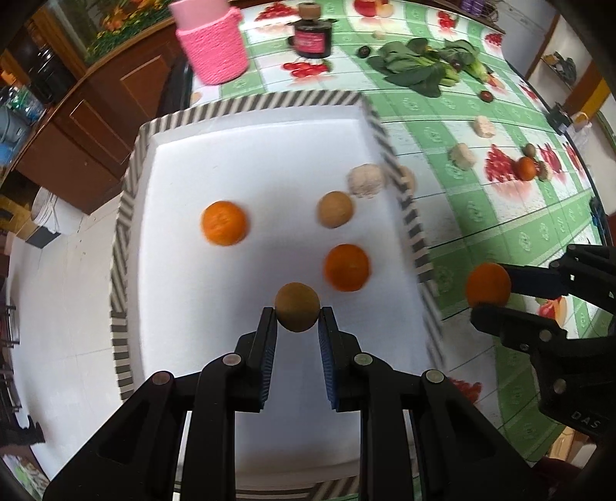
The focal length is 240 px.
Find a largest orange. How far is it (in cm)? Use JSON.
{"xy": [347, 263], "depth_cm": 14.9}
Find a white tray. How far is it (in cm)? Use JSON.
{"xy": [270, 153], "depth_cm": 20.1}
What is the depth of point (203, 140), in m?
0.21
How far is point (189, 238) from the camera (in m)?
0.18
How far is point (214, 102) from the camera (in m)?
0.18
